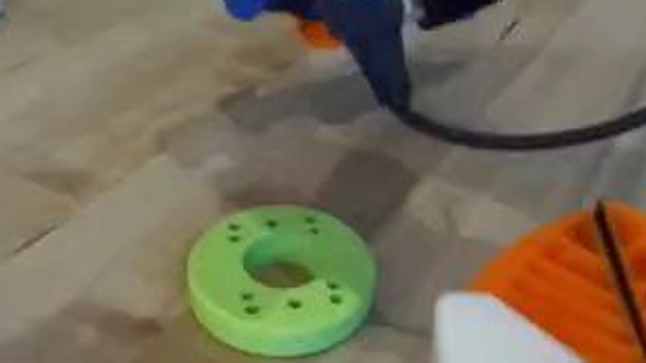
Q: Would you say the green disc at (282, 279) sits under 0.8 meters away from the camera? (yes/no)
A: yes
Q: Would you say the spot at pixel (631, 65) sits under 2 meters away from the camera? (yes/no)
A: yes
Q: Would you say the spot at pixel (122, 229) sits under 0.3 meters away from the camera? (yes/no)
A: no
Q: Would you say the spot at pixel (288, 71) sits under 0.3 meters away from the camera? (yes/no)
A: no
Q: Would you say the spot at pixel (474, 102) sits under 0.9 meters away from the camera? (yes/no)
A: yes
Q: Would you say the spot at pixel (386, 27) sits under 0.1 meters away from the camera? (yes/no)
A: no
